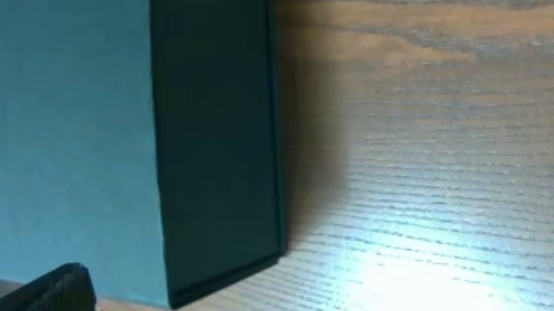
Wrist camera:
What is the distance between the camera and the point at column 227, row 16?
243 mm.
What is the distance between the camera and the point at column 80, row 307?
98 mm.
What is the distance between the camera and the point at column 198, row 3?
228 mm.
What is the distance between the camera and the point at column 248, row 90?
255 mm.
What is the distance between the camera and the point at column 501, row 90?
204 mm.
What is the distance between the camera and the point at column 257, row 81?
261 mm.
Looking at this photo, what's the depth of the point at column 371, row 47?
239 mm.
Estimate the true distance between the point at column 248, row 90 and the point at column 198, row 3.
50 mm.
